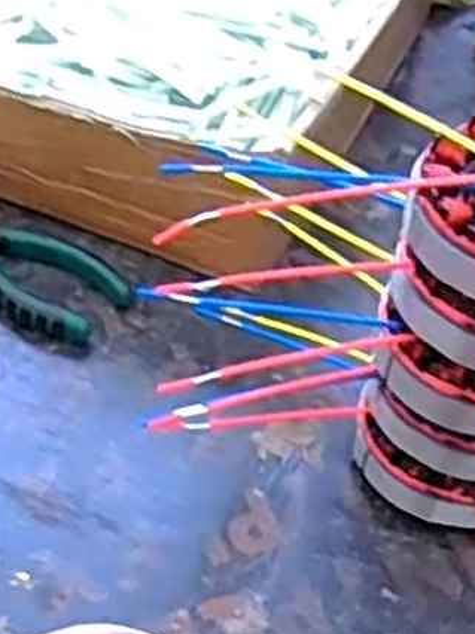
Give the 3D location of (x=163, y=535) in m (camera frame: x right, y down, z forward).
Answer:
(-0.032, 0.095, 0.450)

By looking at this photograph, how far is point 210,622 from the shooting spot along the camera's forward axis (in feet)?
1.378

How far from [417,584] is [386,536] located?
25mm

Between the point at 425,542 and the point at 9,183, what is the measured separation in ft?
0.936

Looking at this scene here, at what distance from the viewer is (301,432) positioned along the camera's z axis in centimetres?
49.7

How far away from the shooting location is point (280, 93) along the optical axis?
559 millimetres

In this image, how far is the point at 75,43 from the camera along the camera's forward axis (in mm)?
549

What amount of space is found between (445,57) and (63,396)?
15.51 inches

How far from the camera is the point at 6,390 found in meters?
0.495

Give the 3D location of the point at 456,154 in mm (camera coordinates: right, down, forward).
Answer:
(79, -59, 388)

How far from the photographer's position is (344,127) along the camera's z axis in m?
0.639

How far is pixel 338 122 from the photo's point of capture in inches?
25.10

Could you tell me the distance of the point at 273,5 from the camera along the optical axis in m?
0.589

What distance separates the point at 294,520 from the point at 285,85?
0.767 ft

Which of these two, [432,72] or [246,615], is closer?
[246,615]

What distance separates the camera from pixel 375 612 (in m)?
0.432

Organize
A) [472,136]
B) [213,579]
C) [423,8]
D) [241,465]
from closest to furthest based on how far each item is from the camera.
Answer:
[472,136]
[213,579]
[241,465]
[423,8]

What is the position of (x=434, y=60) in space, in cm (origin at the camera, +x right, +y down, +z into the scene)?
(13.5, -17.6, 73.5)

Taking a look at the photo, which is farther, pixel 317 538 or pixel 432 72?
pixel 432 72

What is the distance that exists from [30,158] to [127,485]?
185 millimetres

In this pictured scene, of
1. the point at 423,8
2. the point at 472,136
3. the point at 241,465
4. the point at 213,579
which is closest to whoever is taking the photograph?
the point at 472,136

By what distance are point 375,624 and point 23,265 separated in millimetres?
259

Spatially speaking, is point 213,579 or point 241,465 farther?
point 241,465
